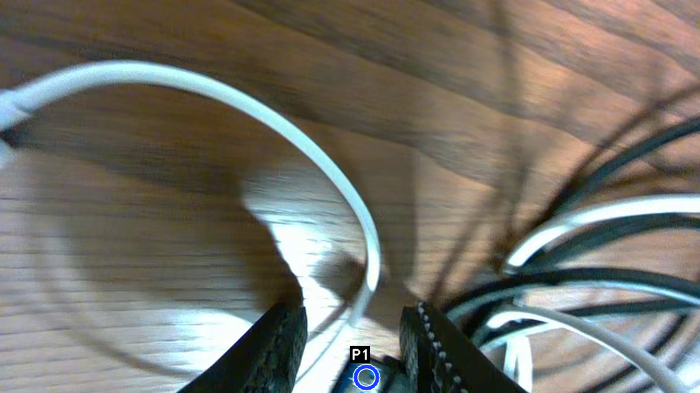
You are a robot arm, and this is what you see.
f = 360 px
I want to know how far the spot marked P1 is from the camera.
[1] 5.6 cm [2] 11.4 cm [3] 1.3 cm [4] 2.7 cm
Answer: [2]
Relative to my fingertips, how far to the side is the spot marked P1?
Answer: 0.6 cm to the right
